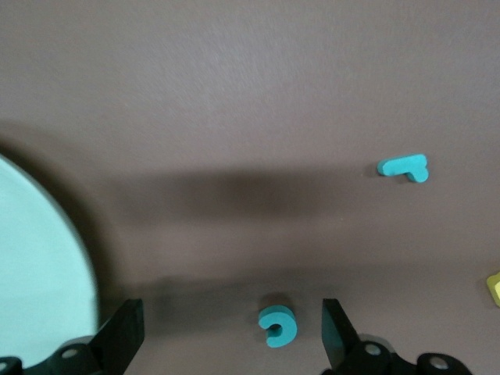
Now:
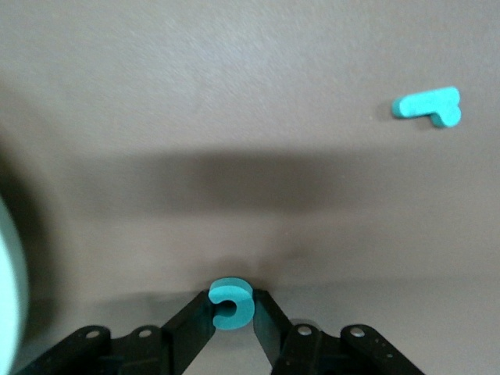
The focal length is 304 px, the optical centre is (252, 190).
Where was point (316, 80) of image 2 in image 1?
[319, 148]
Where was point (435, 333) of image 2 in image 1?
[418, 343]
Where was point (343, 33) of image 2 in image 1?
[339, 115]
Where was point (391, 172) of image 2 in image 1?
[378, 215]
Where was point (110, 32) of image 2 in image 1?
[166, 115]
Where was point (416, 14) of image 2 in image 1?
[392, 102]
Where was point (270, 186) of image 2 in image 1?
[285, 227]
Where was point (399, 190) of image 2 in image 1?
[385, 229]
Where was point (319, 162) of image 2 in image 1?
[322, 209]
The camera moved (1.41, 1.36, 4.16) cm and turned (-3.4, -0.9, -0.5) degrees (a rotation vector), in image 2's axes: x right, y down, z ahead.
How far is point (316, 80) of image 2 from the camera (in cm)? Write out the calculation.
In image 1: (319, 148)
Lens distortion: small
Without the rotation = (319, 148) rotated by (3.4, 0.9, 0.5) degrees = (325, 130)
Parallax in y = 130 - 80 = 50 px
Pixels from centre = 130 - 190 = -60 px
Depth = (focal length * move down - pixels from centre * move ahead) / parallax = (304 * 1.36 - (-60) * 4.16) / 50 = (413.44 - (-249.6)) / 50 = 663.04 / 50 = 13.3 cm
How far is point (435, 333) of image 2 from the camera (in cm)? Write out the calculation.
In image 1: (418, 343)
Lens distortion: small
Without the rotation = (418, 343) rotated by (3.4, 0.9, 0.5) degrees = (418, 324)
Parallax in x = 418 - 435 = -17 px
Pixels from centre = 418 - 252 = 166 px
Depth = (focal length * move right - pixels from centre * move ahead) / parallax = (304 * 1.41 - 166 * 4.16) / (-17) = (428.64 - 690.56) / (-17) = -261.92 / (-17) = 15.4 cm
